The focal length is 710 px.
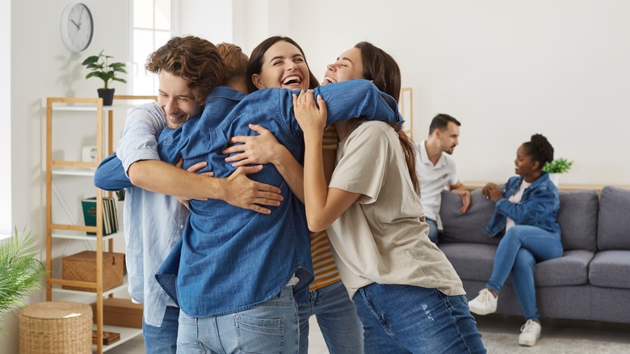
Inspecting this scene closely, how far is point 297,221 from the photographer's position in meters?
1.59

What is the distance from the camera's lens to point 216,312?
57.3 inches

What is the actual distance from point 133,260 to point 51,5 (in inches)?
103

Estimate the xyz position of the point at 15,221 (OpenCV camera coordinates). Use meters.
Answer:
(-1.57, 0.23, 3.73)

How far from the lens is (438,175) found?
197 inches

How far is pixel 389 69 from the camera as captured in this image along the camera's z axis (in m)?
1.81

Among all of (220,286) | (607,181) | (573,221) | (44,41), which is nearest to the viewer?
(220,286)

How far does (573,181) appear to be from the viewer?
5828 millimetres

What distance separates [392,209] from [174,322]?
631 mm

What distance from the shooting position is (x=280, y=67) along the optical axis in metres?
1.86

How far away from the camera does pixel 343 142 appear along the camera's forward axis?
166 centimetres

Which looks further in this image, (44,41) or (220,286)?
(44,41)

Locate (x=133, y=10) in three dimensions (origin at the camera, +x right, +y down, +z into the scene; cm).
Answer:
(-133, -122, 521)

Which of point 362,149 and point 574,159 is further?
point 574,159

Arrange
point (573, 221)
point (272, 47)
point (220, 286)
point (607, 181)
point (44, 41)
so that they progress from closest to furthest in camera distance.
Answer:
point (220, 286) → point (272, 47) → point (44, 41) → point (573, 221) → point (607, 181)

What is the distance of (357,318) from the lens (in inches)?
78.2

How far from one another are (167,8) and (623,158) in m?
3.84

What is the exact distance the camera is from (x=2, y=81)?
3.66 m

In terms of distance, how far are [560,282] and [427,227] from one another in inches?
117

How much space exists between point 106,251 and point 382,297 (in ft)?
10.6

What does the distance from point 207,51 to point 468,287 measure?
3380 millimetres

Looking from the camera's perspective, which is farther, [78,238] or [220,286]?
[78,238]

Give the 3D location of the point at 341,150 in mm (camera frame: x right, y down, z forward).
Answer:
(61, -61, 1666)
